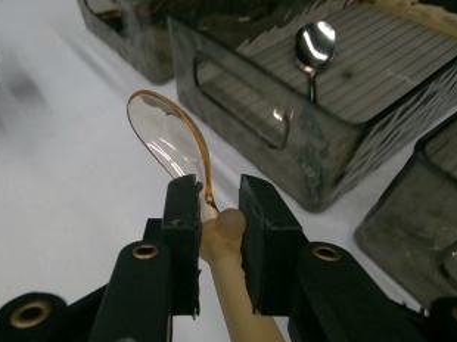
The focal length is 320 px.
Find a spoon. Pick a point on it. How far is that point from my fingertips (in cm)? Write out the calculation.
Where the fingertips would meet: at (210, 195), depth ≈ 11.2 cm
Spoon: at (314, 40), depth ≈ 26.8 cm
Forward = object depth − fingertip depth = 26.8 − 11.2 = 15.6 cm
Right of the fingertips ≈ 10.0 cm
Down from the fingertips ≈ -12.1 cm
Distance = √(forward² + right² + down²) = √(15.6² + 10.0² + (-12.1)²) = 22.1 cm
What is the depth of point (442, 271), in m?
0.138
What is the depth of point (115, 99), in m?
0.280
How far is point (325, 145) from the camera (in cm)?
15.6
